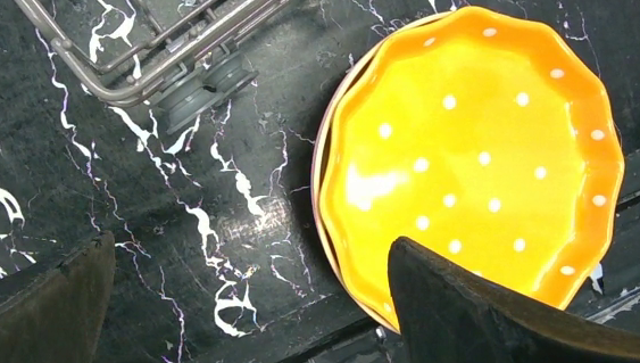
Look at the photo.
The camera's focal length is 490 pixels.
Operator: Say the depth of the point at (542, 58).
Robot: Close to 31.4 centimetres.
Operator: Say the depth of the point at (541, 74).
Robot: Close to 31.9 centimetres.
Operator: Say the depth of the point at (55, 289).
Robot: Close to 9.9 centimetres.
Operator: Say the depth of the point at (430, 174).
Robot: Close to 30.0 centimetres.
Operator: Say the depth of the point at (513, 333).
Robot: Close to 8.2 centimetres.
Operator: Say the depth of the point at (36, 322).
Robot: Close to 9.1 centimetres.
